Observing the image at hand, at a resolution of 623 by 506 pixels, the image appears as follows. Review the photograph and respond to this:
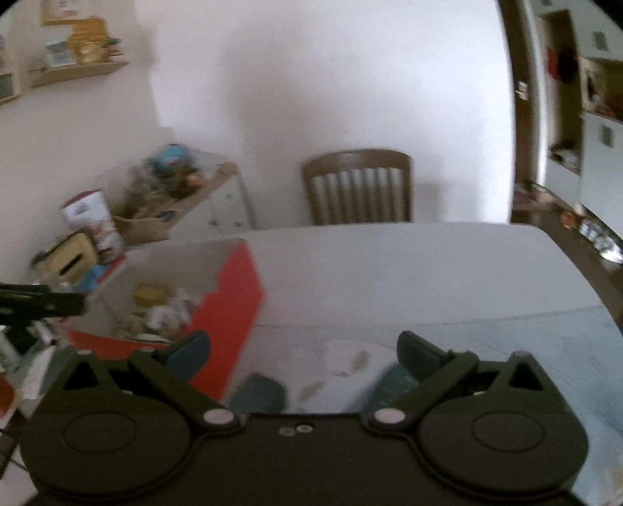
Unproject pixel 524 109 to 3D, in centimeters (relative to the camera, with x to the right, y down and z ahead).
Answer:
(213.2, -151.9, 189.4)

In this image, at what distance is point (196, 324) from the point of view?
0.958 ft

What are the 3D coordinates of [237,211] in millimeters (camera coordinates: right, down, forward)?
(-303, -241, 1264)

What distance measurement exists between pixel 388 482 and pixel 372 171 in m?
1.205

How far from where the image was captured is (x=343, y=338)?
1.200 feet

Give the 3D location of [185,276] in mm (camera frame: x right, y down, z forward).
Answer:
(-212, 18, 484)

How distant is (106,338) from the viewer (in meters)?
0.277

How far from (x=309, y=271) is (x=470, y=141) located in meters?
1.012

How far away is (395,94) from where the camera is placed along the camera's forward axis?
976mm

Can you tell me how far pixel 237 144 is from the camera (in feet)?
3.989

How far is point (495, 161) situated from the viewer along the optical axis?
3.359ft

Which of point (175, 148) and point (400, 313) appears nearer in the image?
point (400, 313)

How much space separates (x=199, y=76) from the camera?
3.421ft

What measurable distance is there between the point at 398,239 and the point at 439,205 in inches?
32.29

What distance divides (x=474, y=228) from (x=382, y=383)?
1.302ft

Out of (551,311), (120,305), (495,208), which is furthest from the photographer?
(495,208)

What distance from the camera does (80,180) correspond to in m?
0.779

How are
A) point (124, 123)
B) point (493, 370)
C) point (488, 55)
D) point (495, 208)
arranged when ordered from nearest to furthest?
1. point (493, 370)
2. point (488, 55)
3. point (124, 123)
4. point (495, 208)

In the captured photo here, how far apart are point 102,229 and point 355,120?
1012mm

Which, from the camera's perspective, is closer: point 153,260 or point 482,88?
point 153,260

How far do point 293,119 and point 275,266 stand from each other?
841 millimetres

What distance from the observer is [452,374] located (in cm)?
7.2

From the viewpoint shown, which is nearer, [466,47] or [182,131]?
[466,47]
